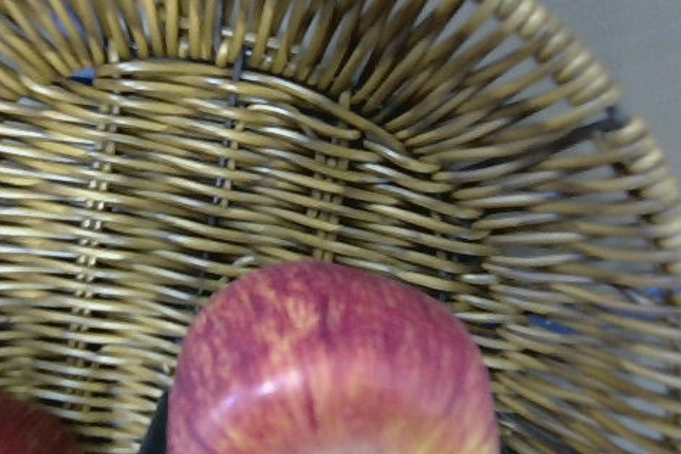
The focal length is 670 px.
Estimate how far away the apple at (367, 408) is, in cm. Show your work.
True size ≈ 5.5 cm
Edge pixels: (170, 408), (493, 408)
Apparent size = 493 - 170 = 323 px
Distance from the camera = focal length · true size / apparent size = 670 · 5.5 / 323 = 11.4 cm
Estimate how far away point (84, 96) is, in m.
0.181
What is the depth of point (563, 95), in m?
0.141
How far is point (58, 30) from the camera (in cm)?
16.2
